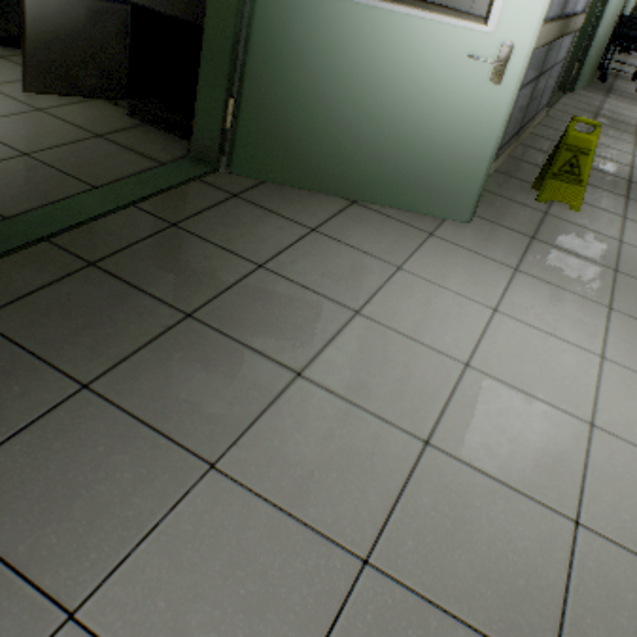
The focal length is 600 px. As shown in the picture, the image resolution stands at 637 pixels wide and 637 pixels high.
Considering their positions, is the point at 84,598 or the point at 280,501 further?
the point at 280,501

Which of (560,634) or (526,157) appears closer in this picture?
(560,634)

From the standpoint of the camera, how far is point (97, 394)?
1.98m

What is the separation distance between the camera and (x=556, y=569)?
180 cm

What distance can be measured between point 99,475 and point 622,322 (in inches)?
97.5

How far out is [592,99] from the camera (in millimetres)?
7796

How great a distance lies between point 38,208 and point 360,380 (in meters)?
1.65

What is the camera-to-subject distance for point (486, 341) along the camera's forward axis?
2630mm

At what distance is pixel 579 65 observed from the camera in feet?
24.5

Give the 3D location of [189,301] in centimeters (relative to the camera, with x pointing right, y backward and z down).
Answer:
(-51, -245, -9)

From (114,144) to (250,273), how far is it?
1.47m

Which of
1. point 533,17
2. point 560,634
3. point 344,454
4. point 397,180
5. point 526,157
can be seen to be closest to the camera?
point 560,634

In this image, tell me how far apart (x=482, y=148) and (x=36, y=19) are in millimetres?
2698

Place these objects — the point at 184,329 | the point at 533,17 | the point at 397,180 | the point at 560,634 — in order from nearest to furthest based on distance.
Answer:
the point at 560,634 → the point at 184,329 → the point at 533,17 → the point at 397,180

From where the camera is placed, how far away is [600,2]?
6983mm

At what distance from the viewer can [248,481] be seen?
1838 mm

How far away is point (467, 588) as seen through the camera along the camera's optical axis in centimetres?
171

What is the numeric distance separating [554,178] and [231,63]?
2.36 m

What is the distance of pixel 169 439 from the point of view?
6.23ft

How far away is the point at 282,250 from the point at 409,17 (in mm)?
1346

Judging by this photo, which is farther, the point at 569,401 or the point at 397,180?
the point at 397,180

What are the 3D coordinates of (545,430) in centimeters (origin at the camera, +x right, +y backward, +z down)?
(83, -225, 39)

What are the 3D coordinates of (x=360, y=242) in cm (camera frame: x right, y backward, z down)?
(22, -312, -41)
